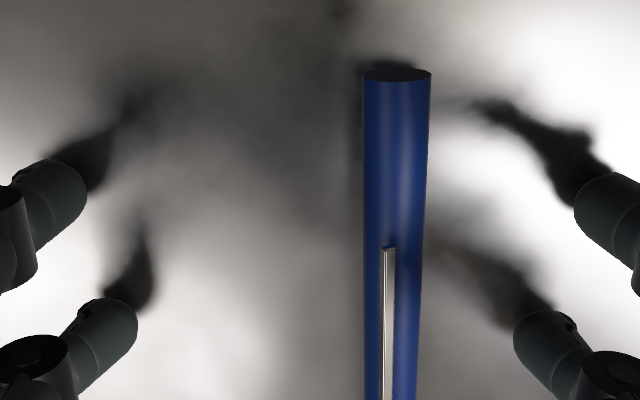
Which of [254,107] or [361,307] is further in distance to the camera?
[361,307]

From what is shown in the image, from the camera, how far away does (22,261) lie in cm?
10.5

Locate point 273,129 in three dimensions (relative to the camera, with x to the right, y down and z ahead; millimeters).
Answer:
(-11, -16, 126)

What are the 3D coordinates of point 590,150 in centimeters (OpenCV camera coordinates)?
(6.1, -1.1, 12.5)

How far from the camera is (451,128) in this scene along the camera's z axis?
0.124 m

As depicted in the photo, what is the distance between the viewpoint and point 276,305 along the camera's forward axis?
14.6 cm

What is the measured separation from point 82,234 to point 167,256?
2.2 centimetres

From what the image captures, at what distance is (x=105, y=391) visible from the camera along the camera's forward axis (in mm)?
161

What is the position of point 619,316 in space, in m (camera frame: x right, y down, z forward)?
(0.078, 0.030, 0.144)

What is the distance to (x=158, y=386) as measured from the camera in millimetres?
160

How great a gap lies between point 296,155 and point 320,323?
48 millimetres

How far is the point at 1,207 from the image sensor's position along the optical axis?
0.100 metres

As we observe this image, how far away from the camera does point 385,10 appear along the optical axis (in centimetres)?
11.4

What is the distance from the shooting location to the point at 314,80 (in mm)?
121

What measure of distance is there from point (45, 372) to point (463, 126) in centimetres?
10.3

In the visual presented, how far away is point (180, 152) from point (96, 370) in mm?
54

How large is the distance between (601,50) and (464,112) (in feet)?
0.099

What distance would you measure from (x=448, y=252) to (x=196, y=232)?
63 mm

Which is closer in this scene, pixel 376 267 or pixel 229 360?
pixel 376 267

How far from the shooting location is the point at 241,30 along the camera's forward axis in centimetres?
11.7

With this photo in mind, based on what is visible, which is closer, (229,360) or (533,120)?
(533,120)
